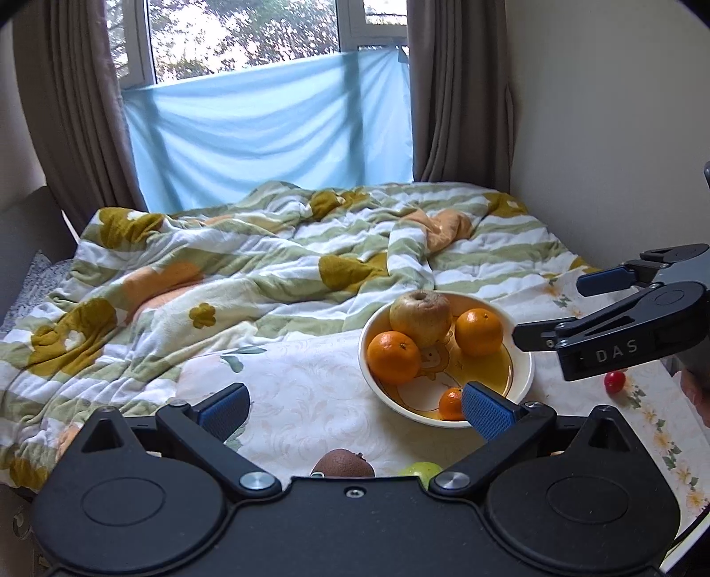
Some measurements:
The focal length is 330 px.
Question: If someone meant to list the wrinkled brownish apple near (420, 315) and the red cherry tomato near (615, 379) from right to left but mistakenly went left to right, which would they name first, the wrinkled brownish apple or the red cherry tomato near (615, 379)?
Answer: the wrinkled brownish apple

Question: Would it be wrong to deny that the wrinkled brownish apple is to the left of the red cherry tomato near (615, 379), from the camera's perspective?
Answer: yes

